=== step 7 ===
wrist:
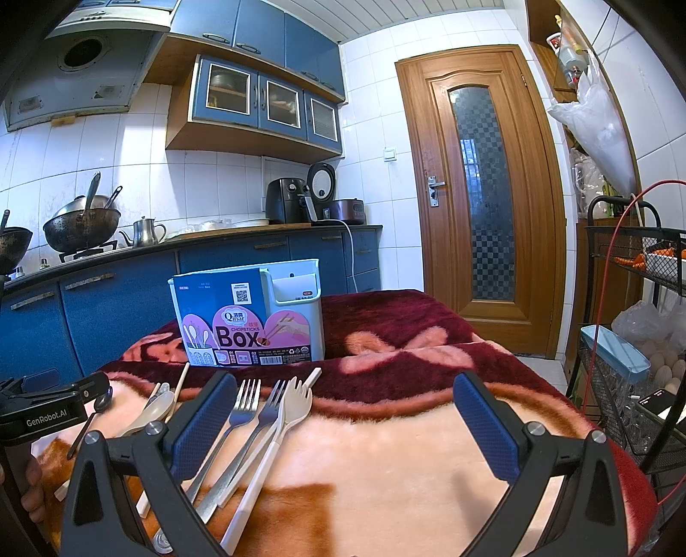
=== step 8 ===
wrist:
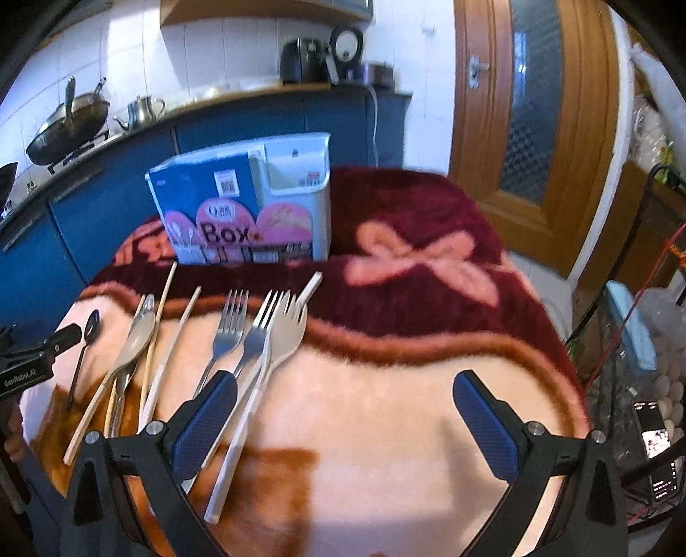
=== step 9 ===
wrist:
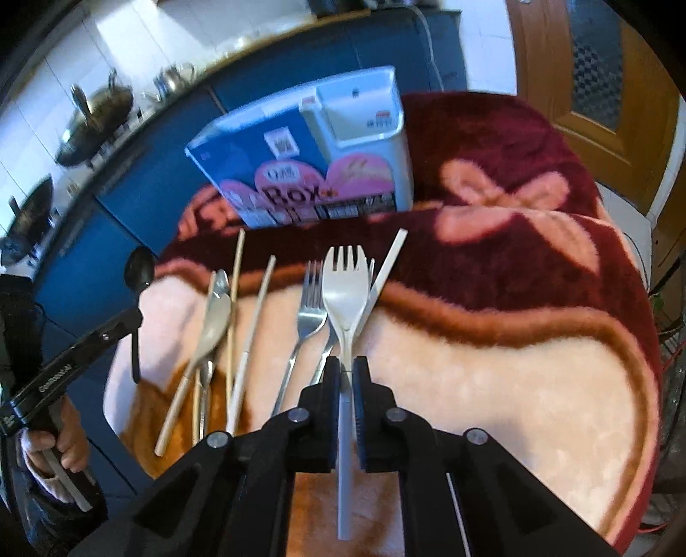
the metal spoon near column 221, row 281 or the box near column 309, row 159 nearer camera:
box
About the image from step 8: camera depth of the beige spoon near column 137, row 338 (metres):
0.168
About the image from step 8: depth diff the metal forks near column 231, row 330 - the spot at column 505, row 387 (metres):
0.045
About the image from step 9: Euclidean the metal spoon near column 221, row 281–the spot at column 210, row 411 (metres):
0.122
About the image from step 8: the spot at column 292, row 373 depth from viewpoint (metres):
0.162
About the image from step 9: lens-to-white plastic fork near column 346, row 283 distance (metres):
0.146
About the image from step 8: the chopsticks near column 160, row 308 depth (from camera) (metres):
0.200
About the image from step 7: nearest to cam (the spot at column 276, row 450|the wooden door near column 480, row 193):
spot at column 276, row 450
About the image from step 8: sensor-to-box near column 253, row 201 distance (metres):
0.205
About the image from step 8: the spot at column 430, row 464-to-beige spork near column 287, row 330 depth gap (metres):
0.072
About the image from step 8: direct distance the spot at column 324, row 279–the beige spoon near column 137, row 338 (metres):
0.174
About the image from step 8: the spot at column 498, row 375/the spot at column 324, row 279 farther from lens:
spot at column 324, row 279
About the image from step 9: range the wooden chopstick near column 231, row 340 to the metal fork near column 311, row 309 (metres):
0.072
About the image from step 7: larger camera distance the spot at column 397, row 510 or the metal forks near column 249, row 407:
metal forks near column 249, row 407
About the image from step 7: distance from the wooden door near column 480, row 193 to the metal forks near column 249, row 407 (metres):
1.458
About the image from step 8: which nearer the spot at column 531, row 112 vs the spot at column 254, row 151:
spot at column 254, row 151
